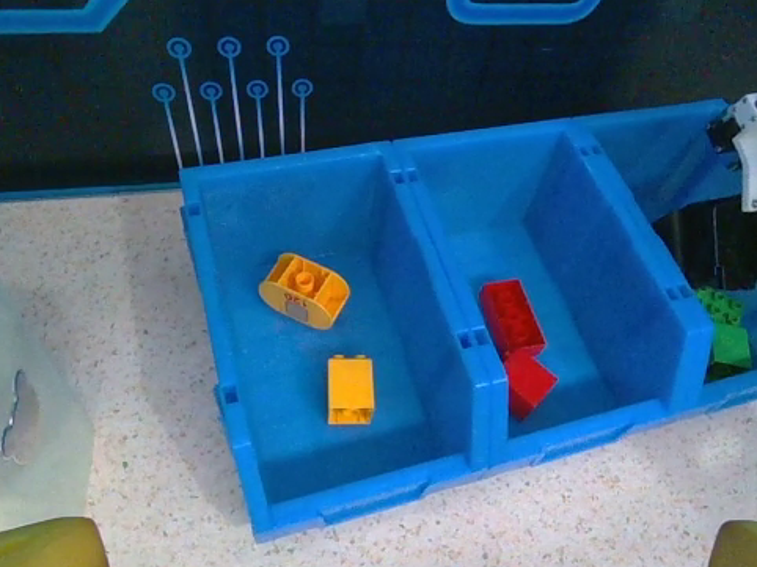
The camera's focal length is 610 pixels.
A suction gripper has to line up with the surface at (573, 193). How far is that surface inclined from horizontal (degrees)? 88 deg
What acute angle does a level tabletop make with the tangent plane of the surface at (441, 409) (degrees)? 89 deg
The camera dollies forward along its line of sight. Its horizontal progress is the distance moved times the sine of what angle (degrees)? 34 deg
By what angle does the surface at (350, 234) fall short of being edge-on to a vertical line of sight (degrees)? 3 deg
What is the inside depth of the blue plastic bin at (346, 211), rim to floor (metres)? 0.110 meters
